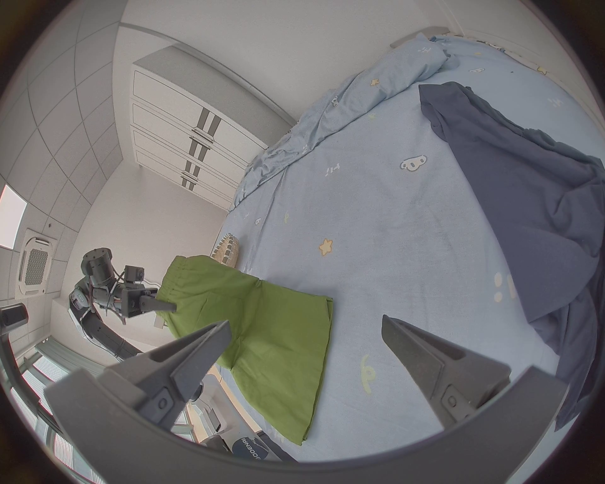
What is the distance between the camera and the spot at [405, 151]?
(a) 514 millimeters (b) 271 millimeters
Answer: (b) 271 millimeters
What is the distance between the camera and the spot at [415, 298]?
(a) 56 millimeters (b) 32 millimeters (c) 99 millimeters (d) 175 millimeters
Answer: (d) 175 millimeters
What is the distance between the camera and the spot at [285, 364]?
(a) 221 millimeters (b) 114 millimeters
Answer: (a) 221 millimeters
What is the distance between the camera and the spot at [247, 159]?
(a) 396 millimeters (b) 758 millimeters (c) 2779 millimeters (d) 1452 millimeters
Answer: (d) 1452 millimeters
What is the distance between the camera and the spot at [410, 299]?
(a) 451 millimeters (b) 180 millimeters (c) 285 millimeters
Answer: (b) 180 millimeters
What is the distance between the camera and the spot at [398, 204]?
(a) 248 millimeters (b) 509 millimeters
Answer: (a) 248 millimeters
